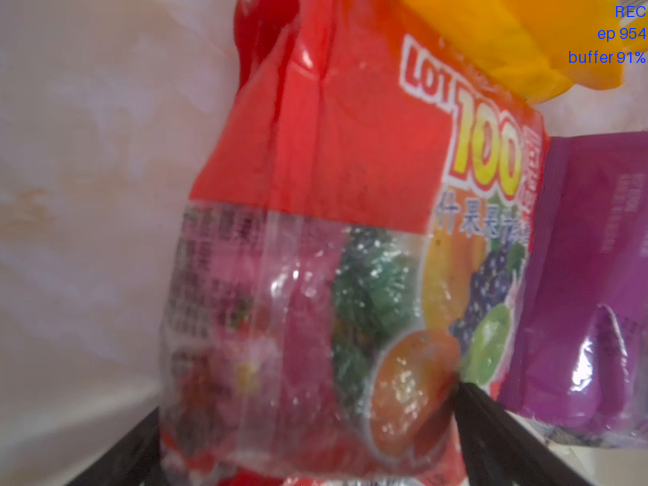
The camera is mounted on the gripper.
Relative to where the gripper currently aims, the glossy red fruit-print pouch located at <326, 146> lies 1 millimetre to the right and 78 millimetres up.
